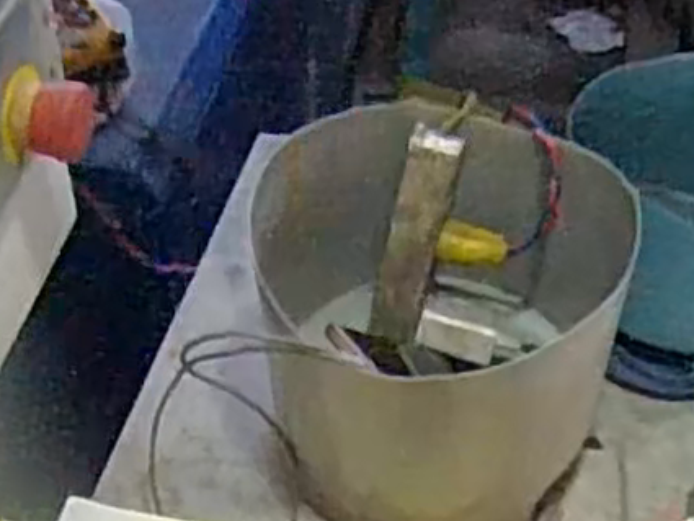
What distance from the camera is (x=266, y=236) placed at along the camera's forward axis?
0.716m

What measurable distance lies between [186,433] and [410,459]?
19.2cm

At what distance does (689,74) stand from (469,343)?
287 mm

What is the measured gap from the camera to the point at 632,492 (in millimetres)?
770

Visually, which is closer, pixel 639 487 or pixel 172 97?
pixel 639 487

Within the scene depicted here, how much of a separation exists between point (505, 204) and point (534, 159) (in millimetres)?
39

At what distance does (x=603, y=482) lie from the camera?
2.535 feet

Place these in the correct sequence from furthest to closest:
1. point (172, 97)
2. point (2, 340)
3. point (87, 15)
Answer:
point (172, 97) > point (87, 15) > point (2, 340)

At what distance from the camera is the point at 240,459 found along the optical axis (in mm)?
786

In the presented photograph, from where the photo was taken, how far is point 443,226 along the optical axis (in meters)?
0.747

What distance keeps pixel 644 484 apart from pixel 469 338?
0.156 metres

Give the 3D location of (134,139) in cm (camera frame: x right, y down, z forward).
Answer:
(-17.8, -10.1, 97.2)

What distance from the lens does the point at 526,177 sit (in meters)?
0.769

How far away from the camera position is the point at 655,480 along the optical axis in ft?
2.550

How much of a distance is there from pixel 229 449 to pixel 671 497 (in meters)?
0.297

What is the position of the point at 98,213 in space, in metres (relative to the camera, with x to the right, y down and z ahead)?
(-0.198, -0.038, 0.921)

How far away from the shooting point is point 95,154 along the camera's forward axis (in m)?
0.946

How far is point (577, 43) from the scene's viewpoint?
2144 mm

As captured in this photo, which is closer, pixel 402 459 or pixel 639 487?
pixel 402 459

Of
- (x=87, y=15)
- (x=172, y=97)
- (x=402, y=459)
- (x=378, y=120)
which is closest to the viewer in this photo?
(x=402, y=459)

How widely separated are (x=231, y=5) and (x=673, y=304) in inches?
22.56

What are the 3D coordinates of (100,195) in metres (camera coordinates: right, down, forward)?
(-0.198, -0.052, 0.929)
